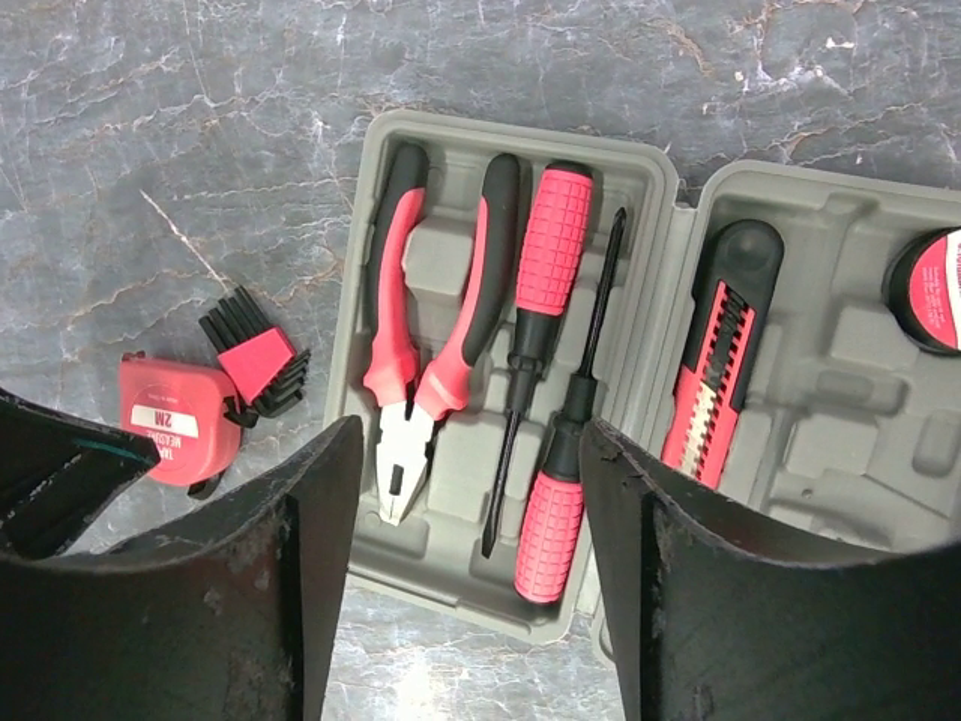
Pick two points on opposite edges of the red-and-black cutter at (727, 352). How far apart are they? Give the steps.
Real span ≈ 2.5 cm
Edge pixels: (686, 342), (755, 360)
Apparent span = √((755 − 686)² + (360 − 342)²) = 71 px
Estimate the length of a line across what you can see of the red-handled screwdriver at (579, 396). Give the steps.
Real span ≈ 16.0 cm
Edge pixels: (534, 601), (622, 208)
Apparent span = √((622 − 534)² + (601 − 208)²) = 403 px
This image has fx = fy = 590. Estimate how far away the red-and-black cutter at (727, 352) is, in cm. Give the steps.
Depth = focal length × real span ÷ apparent span = 590 × 2.5 ÷ 71 = 20.8 cm
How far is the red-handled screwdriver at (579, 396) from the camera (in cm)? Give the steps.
Depth = focal length × real span ÷ apparent span = 590 × 16.0 ÷ 403 = 23.4 cm
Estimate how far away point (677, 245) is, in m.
0.212
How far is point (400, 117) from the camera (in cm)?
23.0
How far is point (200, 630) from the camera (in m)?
0.062
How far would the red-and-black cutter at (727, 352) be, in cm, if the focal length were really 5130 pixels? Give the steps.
Depth = focal length × real span ÷ apparent span = 5130 × 2.5 ÷ 71 = 180.6 cm
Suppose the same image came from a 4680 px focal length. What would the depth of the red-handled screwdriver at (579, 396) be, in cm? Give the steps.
Depth = focal length × real span ÷ apparent span = 4680 × 16.0 ÷ 403 = 185.8 cm
